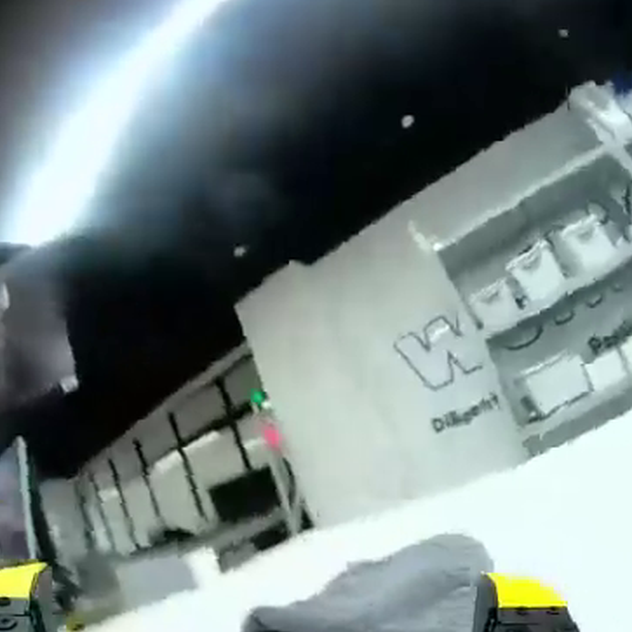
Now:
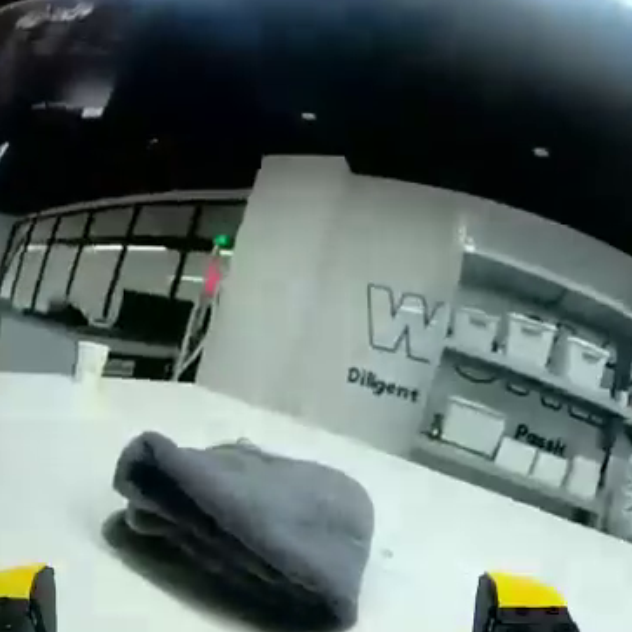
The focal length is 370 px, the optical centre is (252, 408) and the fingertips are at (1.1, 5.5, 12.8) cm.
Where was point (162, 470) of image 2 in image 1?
[274, 630]
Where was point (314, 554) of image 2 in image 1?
[424, 624]
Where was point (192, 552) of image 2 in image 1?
out of view
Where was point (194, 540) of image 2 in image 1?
out of view
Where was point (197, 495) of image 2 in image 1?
out of view
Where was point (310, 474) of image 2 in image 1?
[411, 556]
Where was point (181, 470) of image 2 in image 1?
[285, 626]
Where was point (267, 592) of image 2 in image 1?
out of view
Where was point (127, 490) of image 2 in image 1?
out of view
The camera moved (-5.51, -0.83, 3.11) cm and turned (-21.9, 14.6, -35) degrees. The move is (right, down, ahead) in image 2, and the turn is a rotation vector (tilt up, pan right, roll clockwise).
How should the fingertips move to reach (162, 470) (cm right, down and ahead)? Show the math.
In image 1: (274, 630)
Lens distortion: too large to triangulate
Depth: about 22.8 cm
Right of the camera: about -5.7 cm
Down from the camera: about 3.9 cm
From the fingertips = (right, down, depth) - fingertips = (-5.7, 3.9, 22.8) - (1.1, 5.5, 12.8) = (-6.8, -1.6, 10.0) cm
Between the fingers? no
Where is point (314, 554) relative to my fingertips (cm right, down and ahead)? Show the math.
In image 1: (424, 624)
Lens distortion: noticeable, but triangulation still works here
Without the rotation = (424, 624) rotated by (21.9, -14.6, 35) degrees = (221, 485)
Disparity in x = 221 - 314 = -93 px
Pixels from centre = 221 - 252 = -31 px
Depth = (focal length * move right - pixels from centre * move ahead) / disparity = (370 * (-5.51) - (-31) * 3.11) / (-93) = (-2038.7 - (-96.41)) / (-93) = -1942.29 / (-93) = 20.9 cm
Right of the camera: about 3.7 cm
Down from the camera: about 8.8 cm
From the fingertips = (right, down, depth) - fingertips = (3.7, 8.8, 20.9) - (1.1, 5.5, 12.8) = (2.6, 3.3, 8.1) cm
Between the fingers? no
